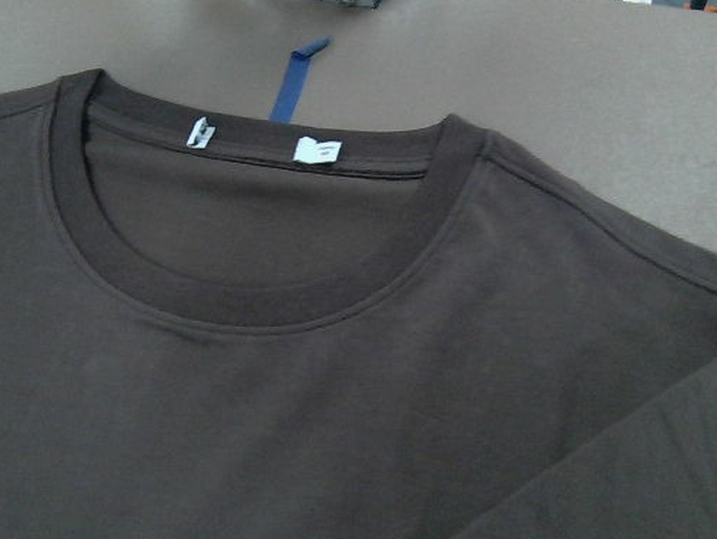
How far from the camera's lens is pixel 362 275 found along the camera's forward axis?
0.266 metres

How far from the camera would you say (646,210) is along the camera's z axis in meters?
0.270

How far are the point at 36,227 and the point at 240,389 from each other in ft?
0.397

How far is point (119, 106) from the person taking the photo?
0.306 m

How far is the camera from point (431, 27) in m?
0.313

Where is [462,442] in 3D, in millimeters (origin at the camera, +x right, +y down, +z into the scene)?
(37, 62, 237)

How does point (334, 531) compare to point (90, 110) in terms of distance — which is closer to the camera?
point (334, 531)

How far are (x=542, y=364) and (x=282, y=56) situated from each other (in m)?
0.182

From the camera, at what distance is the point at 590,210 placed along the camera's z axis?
270 mm

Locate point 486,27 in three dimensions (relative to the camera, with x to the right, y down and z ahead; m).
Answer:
(0.059, -0.111, 0.311)

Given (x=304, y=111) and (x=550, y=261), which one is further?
(x=304, y=111)

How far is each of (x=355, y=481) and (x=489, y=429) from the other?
5.2 cm

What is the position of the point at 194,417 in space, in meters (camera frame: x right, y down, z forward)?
(-0.062, 0.056, 0.246)

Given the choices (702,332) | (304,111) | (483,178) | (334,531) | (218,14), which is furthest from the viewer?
(218,14)

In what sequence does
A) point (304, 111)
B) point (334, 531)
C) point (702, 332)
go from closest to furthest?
point (334, 531), point (702, 332), point (304, 111)

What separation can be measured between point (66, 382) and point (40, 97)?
14.5cm

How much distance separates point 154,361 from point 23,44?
187 millimetres

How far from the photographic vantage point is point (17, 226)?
285 mm

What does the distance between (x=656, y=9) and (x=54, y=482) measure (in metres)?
0.324

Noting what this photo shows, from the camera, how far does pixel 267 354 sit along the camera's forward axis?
25.5 centimetres

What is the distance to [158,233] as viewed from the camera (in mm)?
280

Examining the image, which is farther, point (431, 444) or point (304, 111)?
point (304, 111)

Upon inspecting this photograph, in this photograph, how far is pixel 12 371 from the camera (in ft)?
0.846
